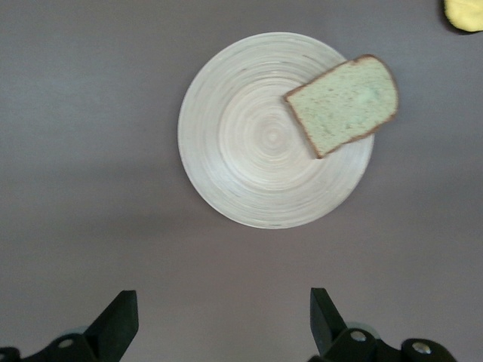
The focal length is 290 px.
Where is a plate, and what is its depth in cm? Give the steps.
Location: (250, 162)
Opposite edges: (237, 41), (305, 223)
Apparent size = √((305 − 237)² + (223 − 41)²) = 194 px
Real size ≈ 30.3 cm
Distance from the camera = focal length × real size / apparent size = 290 × 30.3 / 194 = 45.3 cm
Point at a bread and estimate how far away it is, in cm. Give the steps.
Location: (346, 103)
Opposite edges: (329, 70), (364, 136)
Apparent size = √((364 − 329)² + (136 − 70)²) = 75 px
Real size ≈ 11.0 cm
Distance from the camera = focal length × real size / apparent size = 290 × 11.0 / 75 = 42.5 cm
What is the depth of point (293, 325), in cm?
57.1
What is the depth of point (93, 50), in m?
0.459
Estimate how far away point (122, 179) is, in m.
0.507
